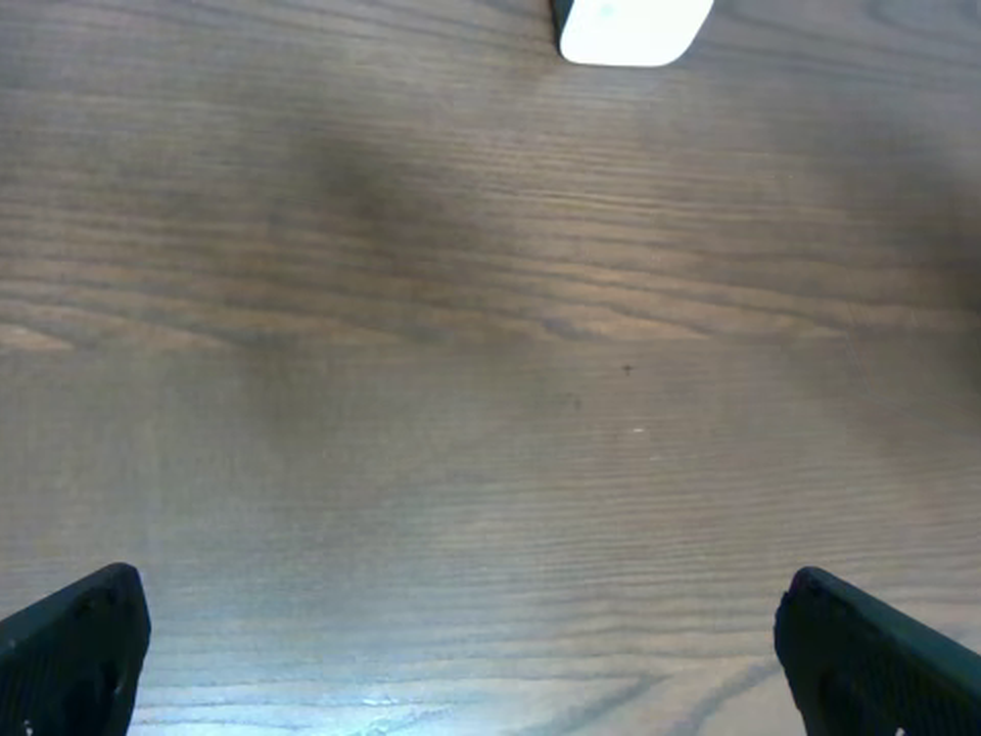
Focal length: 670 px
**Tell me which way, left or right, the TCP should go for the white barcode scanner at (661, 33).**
right

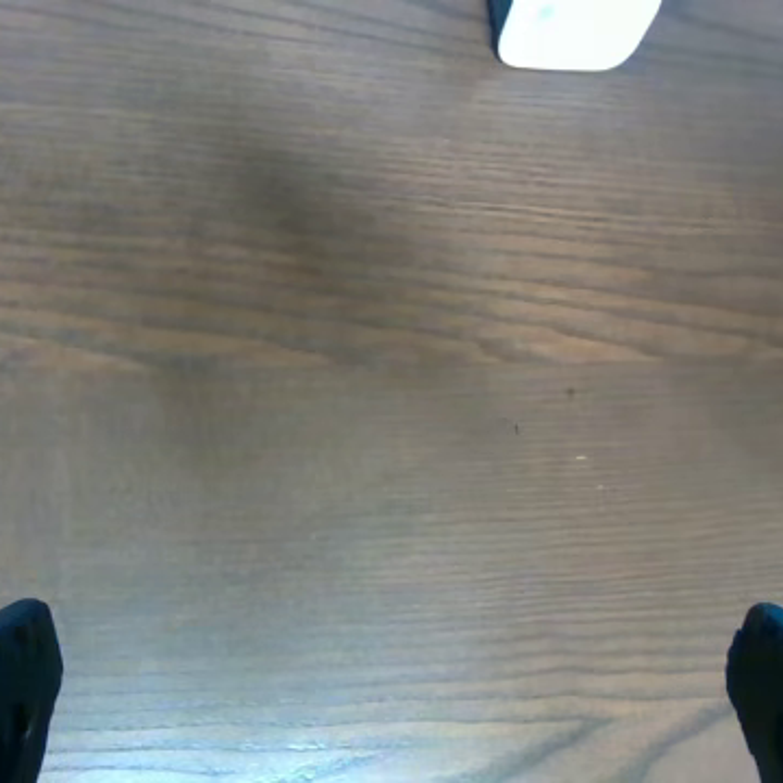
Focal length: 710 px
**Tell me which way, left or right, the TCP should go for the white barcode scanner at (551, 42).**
right

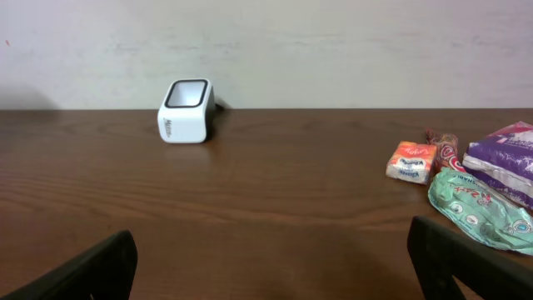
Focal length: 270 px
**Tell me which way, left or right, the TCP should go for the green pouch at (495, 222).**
right

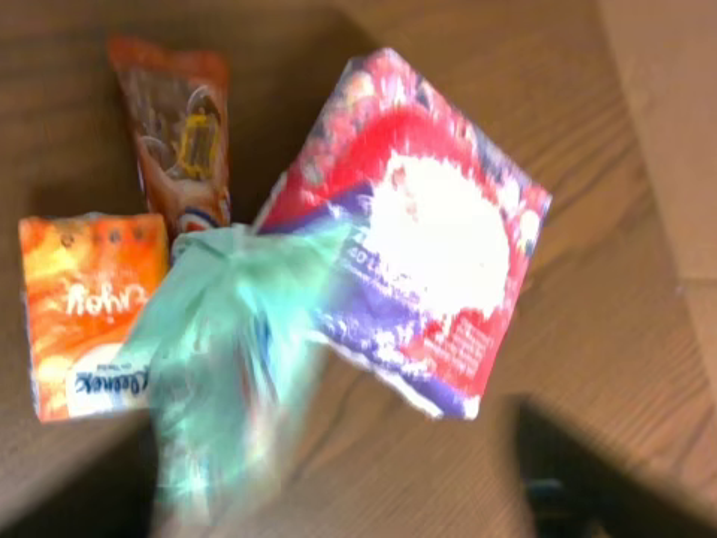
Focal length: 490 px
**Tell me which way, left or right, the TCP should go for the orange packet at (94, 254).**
left

